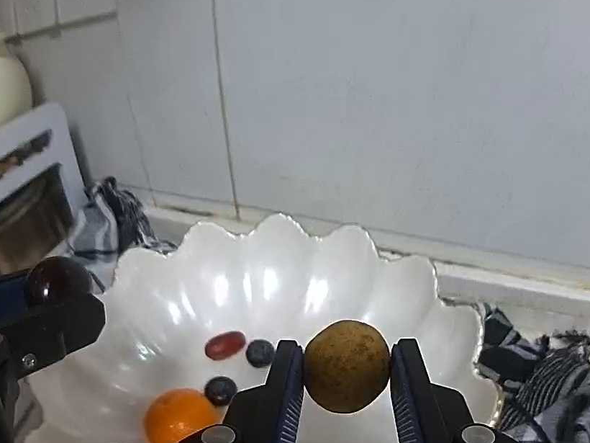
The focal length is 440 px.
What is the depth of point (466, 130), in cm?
29.2
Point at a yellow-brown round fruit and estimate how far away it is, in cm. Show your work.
Position in the image: (346, 356)
Endpoints: (346, 320), (346, 413)
Apparent span = 413 − 320 = 93 px
True span ≈ 2.7 cm
Depth = focal length × true span / apparent span = 440 × 2.7 / 93 = 12.8 cm
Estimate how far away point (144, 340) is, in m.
0.30
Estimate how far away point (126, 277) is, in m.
0.30
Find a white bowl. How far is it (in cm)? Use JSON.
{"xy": [274, 282], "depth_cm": 34.7}
